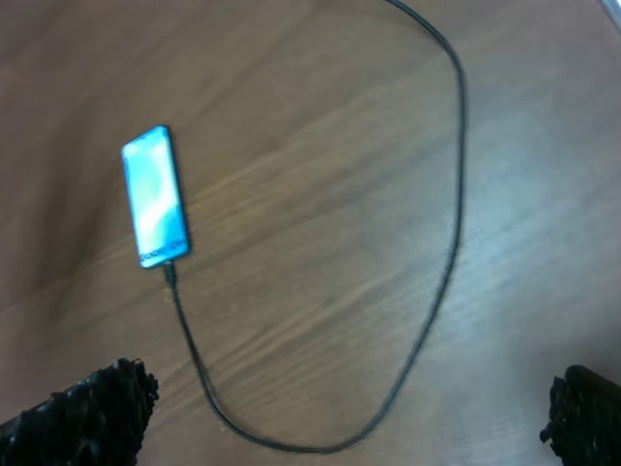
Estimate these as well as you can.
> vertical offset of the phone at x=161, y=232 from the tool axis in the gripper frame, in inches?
It's 5.0 inches down in the gripper's frame.
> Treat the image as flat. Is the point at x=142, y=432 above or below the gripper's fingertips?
The point at x=142, y=432 appears below the gripper's fingertips in the image.
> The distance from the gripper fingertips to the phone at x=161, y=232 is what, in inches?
17.3 inches away.
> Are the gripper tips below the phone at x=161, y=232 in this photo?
Yes.
